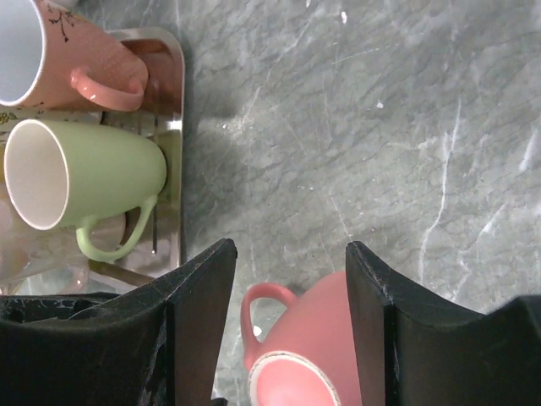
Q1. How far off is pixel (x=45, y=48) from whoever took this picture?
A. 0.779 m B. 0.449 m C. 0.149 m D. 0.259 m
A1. D. 0.259 m

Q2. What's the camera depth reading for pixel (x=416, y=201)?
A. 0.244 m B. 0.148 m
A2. A. 0.244 m

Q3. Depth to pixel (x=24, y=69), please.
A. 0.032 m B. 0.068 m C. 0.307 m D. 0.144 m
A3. C. 0.307 m

